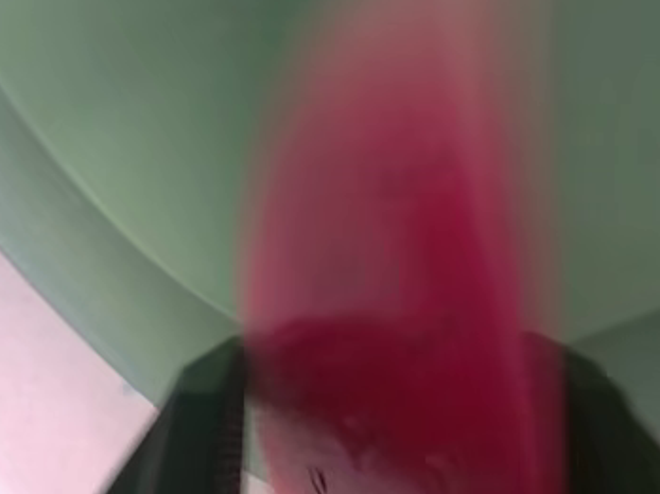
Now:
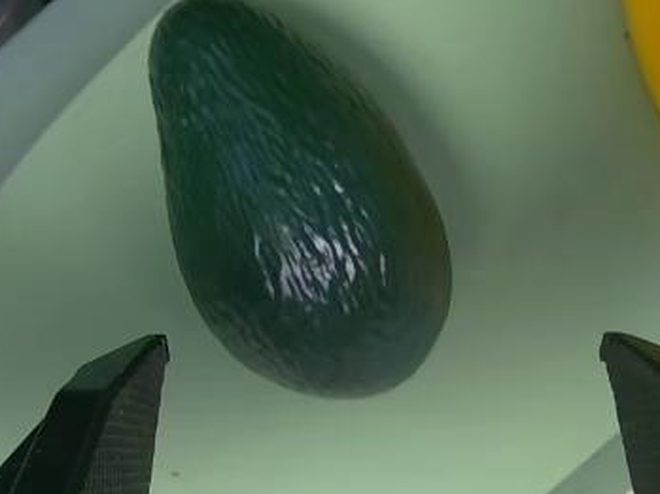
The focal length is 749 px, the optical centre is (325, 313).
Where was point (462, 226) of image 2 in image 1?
out of view
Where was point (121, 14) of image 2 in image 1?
out of view
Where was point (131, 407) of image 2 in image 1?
on the gripper
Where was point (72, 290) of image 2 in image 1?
out of view
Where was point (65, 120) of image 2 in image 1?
out of view
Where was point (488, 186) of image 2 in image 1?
out of view
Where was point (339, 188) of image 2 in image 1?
out of view
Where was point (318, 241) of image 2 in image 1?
out of view
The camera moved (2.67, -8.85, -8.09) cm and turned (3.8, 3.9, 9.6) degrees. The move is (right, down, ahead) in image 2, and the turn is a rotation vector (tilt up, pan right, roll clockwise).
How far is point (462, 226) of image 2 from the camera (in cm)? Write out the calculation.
In image 1: out of view, so can't triangulate
Estimated depth ≈ 21.0 cm
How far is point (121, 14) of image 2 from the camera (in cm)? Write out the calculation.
In image 1: out of view, so can't triangulate
Estimated depth ≈ 17.9 cm
